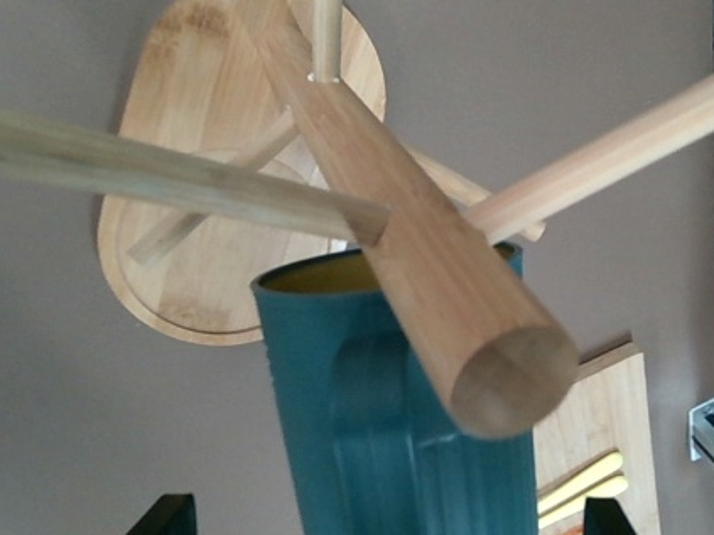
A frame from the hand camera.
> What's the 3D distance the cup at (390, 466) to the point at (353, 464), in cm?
about 0.8 centimetres
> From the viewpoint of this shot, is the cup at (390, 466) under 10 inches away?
yes
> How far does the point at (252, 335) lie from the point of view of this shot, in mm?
about 426 millimetres
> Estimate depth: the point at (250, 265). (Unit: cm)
about 40.2 centimetres
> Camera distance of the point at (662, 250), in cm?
about 48.9 centimetres
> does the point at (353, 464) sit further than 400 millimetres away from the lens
no
